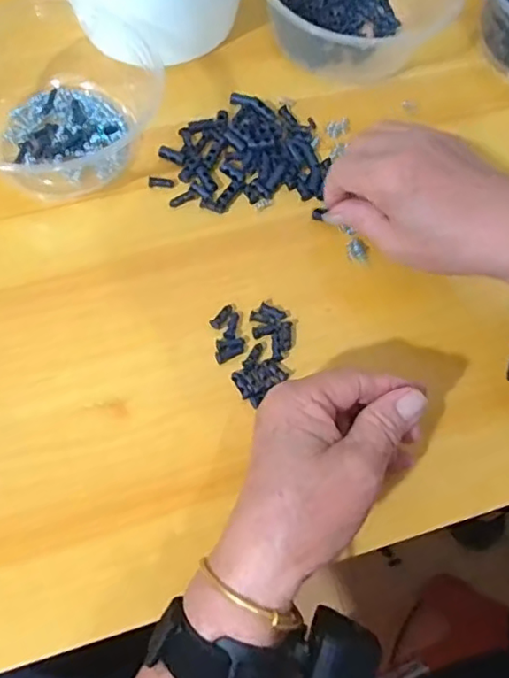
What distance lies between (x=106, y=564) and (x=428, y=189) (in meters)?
0.249

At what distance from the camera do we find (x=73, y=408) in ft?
1.038

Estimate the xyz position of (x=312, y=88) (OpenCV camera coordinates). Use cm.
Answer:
(4.1, -17.9, 41.7)

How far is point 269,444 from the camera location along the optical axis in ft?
0.849

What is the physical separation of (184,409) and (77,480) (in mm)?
66

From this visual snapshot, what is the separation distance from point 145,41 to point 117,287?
0.544 ft

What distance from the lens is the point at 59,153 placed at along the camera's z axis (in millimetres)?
369

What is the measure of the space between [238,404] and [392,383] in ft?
0.279

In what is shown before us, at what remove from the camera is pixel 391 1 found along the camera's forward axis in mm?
441

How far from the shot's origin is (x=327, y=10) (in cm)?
43.5

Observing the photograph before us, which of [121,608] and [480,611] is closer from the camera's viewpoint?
[121,608]

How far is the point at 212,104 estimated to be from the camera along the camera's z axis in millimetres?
402

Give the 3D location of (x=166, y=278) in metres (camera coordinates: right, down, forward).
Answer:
(-0.054, -0.037, 0.354)

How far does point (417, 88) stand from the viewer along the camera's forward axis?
419mm

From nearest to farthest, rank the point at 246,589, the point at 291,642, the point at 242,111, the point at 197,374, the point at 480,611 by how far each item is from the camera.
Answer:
1. the point at 246,589
2. the point at 291,642
3. the point at 197,374
4. the point at 242,111
5. the point at 480,611

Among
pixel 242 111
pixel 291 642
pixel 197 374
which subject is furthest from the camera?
pixel 242 111

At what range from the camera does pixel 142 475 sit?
309mm

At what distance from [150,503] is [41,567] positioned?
0.197 feet

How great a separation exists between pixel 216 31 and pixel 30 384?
0.264m

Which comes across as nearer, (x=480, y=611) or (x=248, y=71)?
(x=248, y=71)

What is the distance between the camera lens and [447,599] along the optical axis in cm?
62.8

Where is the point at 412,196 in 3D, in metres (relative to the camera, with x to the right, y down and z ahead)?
(0.081, -0.074, 0.307)
